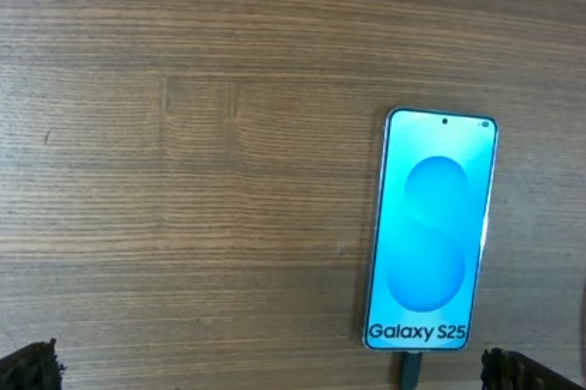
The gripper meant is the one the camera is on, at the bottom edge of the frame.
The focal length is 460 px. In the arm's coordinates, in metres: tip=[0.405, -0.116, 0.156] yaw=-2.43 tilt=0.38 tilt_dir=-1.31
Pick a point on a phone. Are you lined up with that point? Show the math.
Phone: pixel (435, 182)
Going straight down, the gripper lands at: (227, 236)
Gap right in the picture ≈ 0.121 m
Gap up in the picture ≈ 0.032 m
Picture right, in the arm's axes = (cos(yaw), sin(yaw)) = (cos(-2.43), sin(-2.43)) = (-0.757, -0.653)
Picture up, in the arm's axes = (-sin(yaw), cos(yaw)) = (0.653, -0.757)
Move = gap right × picture right + gap up × picture up = 0.121 × (-0.757, -0.653) + 0.032 × (0.653, -0.757) = (-0.071, -0.103) m
New position = tip + move = (0.405, -0.116) + (-0.071, -0.103) = (0.334, -0.219) m
Length of the move = √((-0.071)² + (-0.103)²) = 0.125 m
Lined up (within 0.02 m)? 0.125 ≥ 0.02, so no
